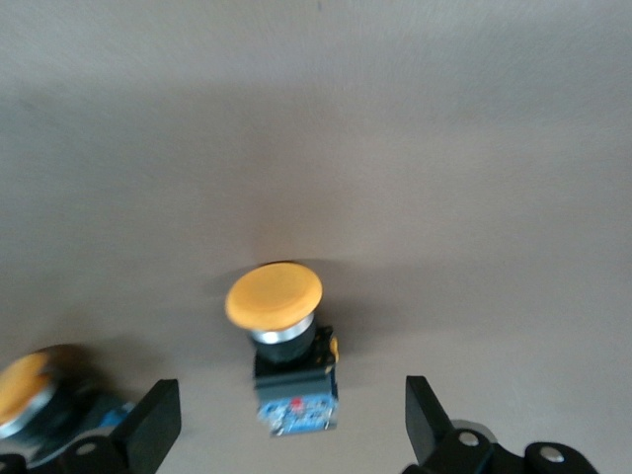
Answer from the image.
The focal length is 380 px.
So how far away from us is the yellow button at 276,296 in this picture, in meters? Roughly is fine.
0.15 meters

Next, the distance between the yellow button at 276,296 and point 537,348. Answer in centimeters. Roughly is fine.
14 centimeters

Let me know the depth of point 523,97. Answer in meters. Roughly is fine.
0.14 meters

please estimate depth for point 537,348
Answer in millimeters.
197 millimeters

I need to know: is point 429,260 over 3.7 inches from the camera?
Yes

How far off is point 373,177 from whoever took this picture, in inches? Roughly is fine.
6 inches

